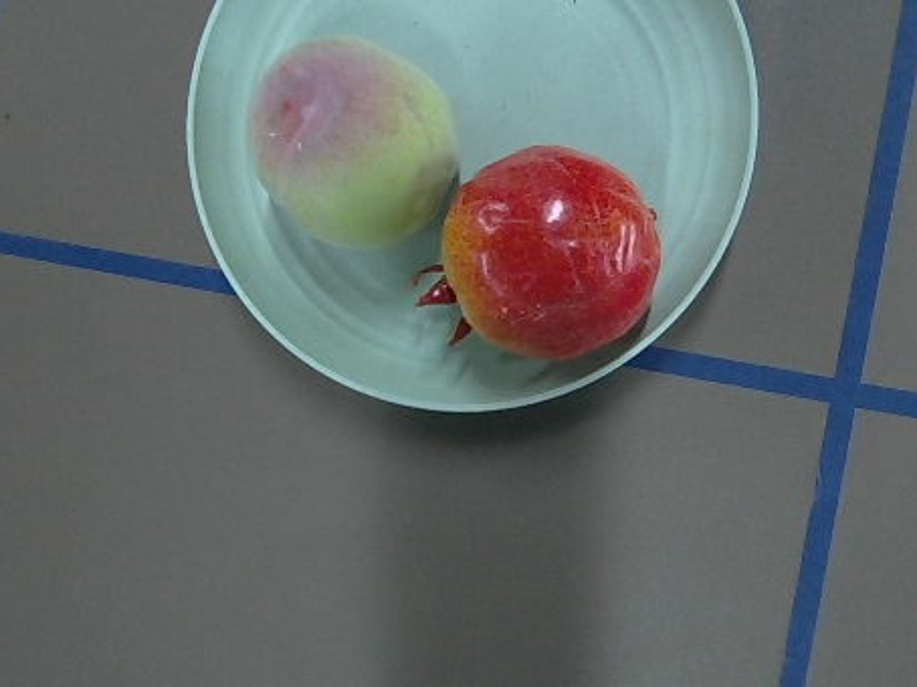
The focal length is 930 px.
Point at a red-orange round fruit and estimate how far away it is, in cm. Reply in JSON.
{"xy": [552, 249], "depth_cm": 31.3}
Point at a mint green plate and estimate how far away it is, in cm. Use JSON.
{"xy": [536, 7], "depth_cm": 38.7}
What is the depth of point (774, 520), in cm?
37.7
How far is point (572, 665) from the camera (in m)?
0.39
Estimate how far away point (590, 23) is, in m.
0.38
